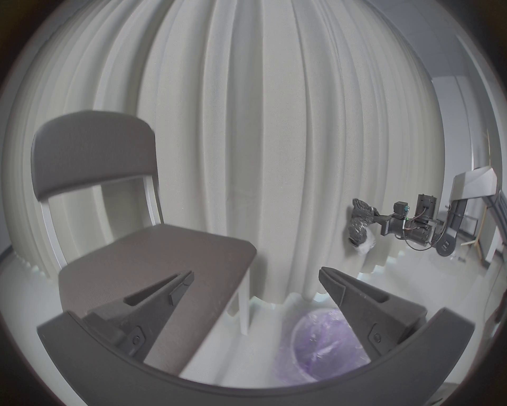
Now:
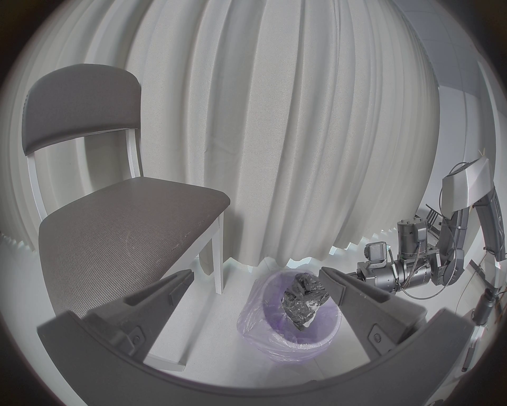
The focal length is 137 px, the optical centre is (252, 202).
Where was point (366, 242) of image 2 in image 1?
[392, 261]
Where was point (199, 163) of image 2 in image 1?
[220, 211]
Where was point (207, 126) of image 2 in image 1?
[226, 175]
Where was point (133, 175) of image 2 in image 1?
[153, 222]
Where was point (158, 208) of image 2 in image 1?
[185, 269]
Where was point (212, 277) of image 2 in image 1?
[237, 318]
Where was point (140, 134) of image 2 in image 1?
[157, 181]
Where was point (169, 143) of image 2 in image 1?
[188, 190]
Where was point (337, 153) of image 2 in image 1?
[355, 182]
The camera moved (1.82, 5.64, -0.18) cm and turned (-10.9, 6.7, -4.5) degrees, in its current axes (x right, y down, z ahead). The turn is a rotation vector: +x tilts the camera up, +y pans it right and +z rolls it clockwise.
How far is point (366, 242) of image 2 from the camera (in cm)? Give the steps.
Match in image 1: (392, 261)
Lens distortion: too large to triangulate
Estimated depth: about 94.1 cm
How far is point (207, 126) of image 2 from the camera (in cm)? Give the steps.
Match in image 1: (226, 175)
Lens distortion: too large to triangulate
Estimated depth: about 31.6 cm
